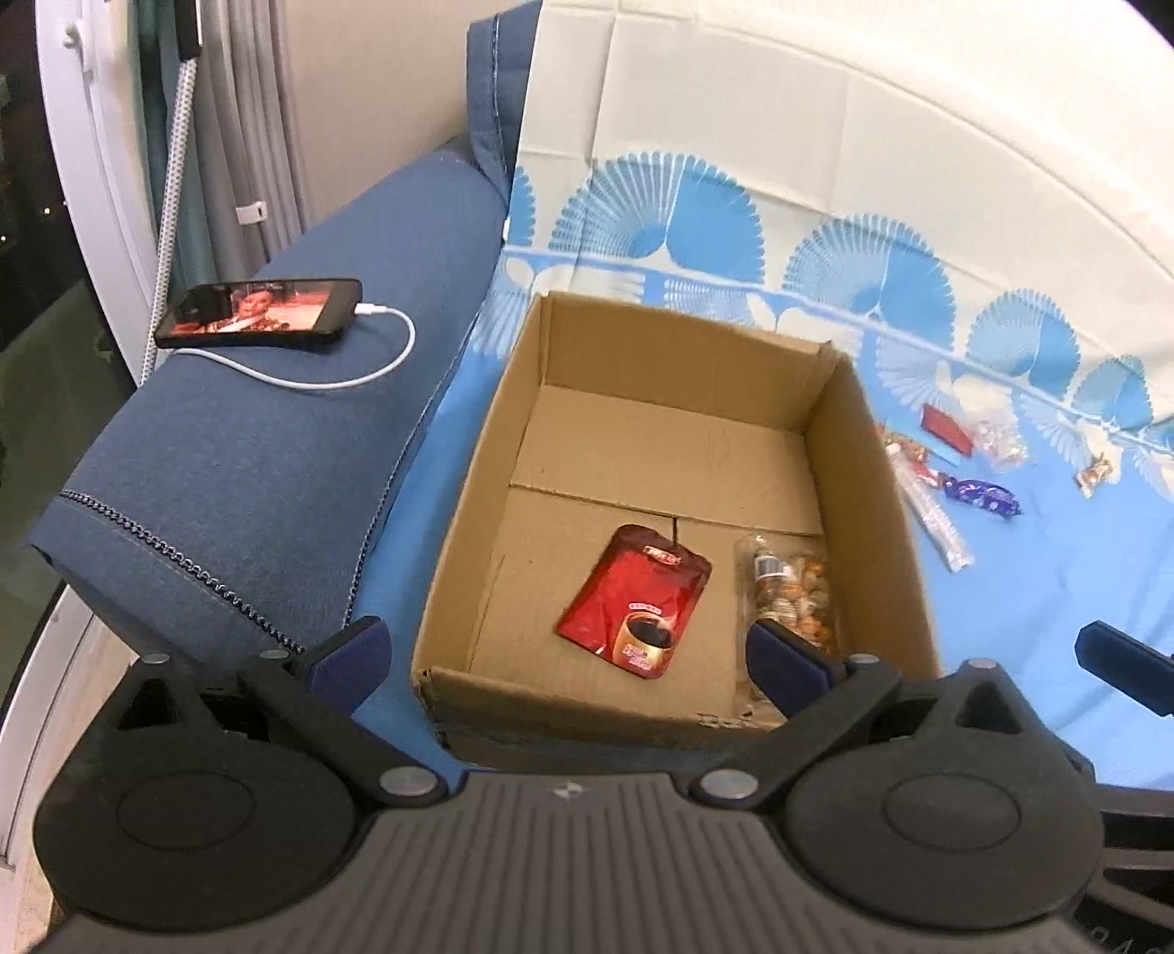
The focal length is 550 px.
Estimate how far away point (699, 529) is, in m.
0.43
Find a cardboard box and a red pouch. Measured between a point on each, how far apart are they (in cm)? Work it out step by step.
Cardboard box: pixel (698, 432), depth ≈ 50.4 cm
Red pouch: pixel (629, 614), depth ≈ 36.3 cm
Difference across the image ≈ 16.0 cm
Depth difference = 50.4 − 36.3 = 14.1 cm
Total distance = √(difference across the image² + depth difference²) = √(16.0² + 14.1²) = 21.3 cm
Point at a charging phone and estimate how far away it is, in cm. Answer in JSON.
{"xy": [295, 312], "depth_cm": 34.2}
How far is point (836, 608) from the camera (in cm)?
37.6
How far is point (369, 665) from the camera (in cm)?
12.1
